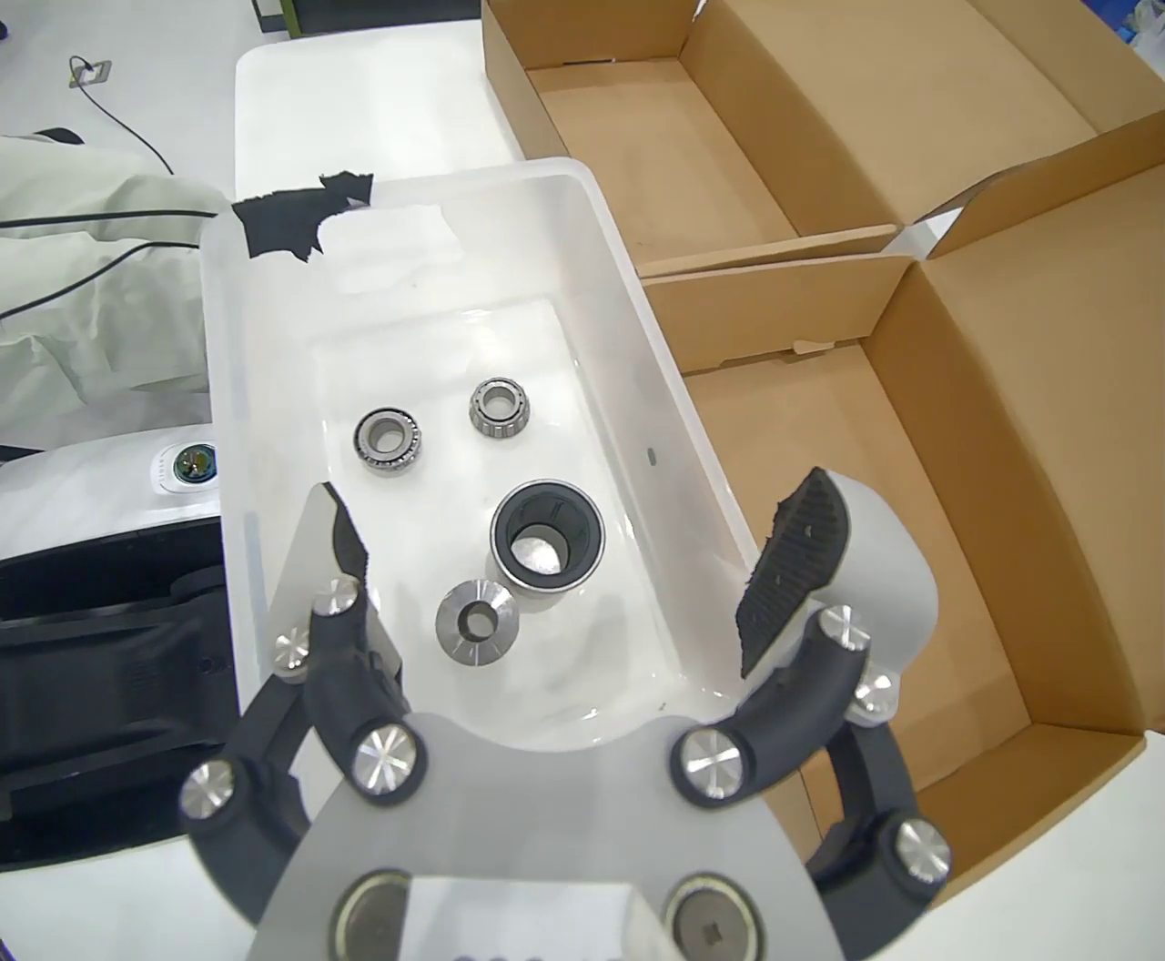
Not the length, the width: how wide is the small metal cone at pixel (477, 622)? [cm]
Around 3.7 centimeters across.
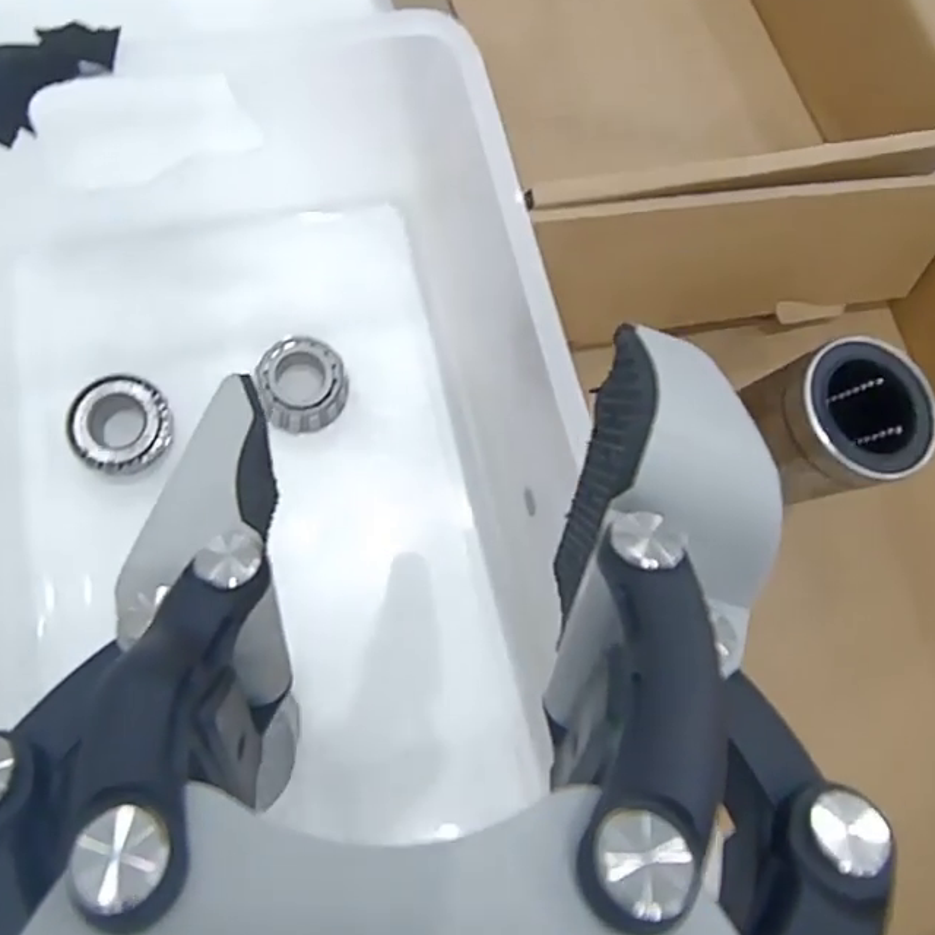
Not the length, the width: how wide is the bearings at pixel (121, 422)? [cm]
Around 3.7 centimeters across.
